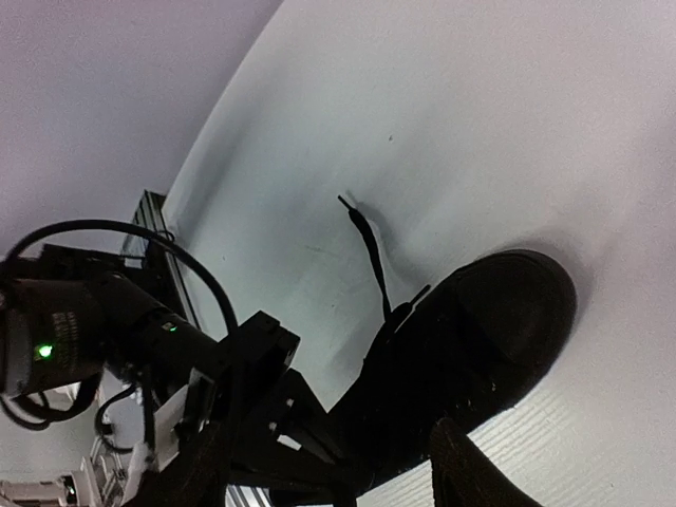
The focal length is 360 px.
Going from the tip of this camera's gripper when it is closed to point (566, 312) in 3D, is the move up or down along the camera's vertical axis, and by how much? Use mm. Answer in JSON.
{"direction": "up", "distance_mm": 21}

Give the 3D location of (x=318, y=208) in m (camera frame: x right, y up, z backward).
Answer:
(-0.011, 0.043, -0.339)

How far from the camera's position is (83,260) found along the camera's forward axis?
21.5cm

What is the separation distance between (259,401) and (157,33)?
50.8 cm

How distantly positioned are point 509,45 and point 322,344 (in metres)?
0.29

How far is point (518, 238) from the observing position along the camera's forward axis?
215mm

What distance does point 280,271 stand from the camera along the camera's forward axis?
36.3 centimetres

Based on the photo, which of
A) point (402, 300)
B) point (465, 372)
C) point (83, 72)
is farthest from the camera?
point (83, 72)

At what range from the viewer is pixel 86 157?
1.615 ft

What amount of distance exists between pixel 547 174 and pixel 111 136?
0.59m

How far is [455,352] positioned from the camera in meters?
0.19

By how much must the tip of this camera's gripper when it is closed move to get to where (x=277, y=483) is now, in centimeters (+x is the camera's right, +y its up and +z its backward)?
(-3.0, -6.6, -6.6)

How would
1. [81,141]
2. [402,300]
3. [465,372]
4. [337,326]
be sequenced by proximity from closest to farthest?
[465,372] → [402,300] → [337,326] → [81,141]

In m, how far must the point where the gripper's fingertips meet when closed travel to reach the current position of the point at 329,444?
0.11

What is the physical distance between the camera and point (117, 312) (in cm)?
18.5

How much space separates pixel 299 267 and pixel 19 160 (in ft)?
1.66

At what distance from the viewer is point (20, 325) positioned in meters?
0.11

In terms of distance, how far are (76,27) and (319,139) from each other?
1.281ft

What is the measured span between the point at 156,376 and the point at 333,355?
0.17m

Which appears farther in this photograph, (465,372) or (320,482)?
(465,372)

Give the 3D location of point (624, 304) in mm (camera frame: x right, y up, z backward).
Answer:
(172, -30, -164)

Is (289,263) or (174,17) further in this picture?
(174,17)

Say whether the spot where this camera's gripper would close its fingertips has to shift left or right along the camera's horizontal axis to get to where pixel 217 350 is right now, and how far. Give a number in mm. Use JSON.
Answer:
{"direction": "left", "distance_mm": 56}

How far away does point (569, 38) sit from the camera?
0.640ft

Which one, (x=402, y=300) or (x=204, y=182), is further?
(x=204, y=182)

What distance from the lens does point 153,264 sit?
0.53 metres

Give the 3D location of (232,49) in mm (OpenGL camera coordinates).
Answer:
(-151, 317, -489)
